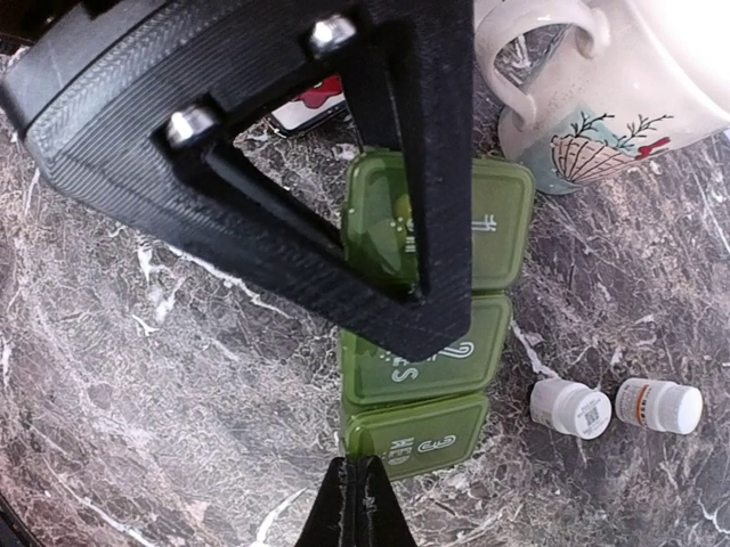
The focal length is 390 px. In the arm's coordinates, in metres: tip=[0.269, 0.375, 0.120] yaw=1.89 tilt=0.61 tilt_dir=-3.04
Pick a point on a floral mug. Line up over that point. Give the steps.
Floral mug: at (611, 101)
Where the gripper would land: (327, 401)
Gap right in the picture ≈ 0.112 m
Gap up in the picture ≈ 0.128 m
Picture right, in the arm's axes = (cos(yaw), sin(yaw)) = (cos(1.89), sin(1.89)) = (-0.314, 0.949)
Picture up, in the arm's axes = (-sin(yaw), cos(yaw)) = (-0.949, -0.314)
Move = gap right × picture right + gap up × picture up = 0.112 × (-0.314, 0.949) + 0.128 × (-0.949, -0.314) = (-0.157, 0.066) m
Goal = tip + move = (0.269, 0.375) + (-0.157, 0.066) = (0.112, 0.441) m
Length of the move = √((-0.157)² + 0.066²) = 0.170 m
Lined up to begin with (within 0.02 m)? 0.170 ≥ 0.02, so no
